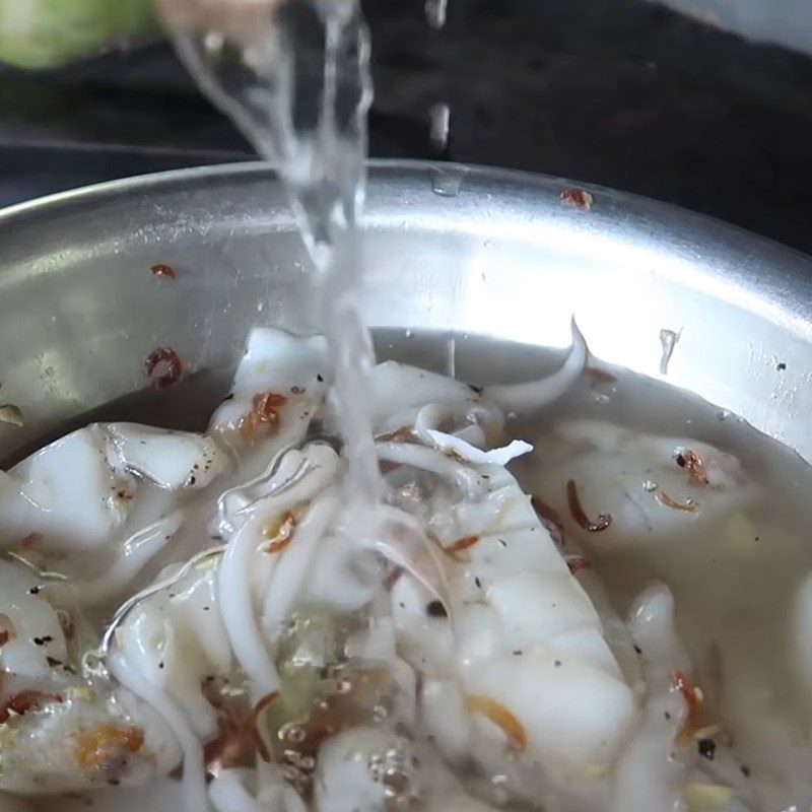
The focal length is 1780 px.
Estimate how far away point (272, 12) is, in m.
0.363
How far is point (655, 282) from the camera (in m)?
0.374
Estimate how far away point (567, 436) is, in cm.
36.9
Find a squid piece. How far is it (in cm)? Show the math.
Pixel: (512, 638)
Edges: (420, 447), (569, 782)
Span in pixels = √((569 − 420)² + (782 − 447)²) = 367 px
Physical span ≈ 6.5 cm
Depth = focal length × physical span ÷ span in pixels = 1780 × 6.5 ÷ 367 = 31.5 cm
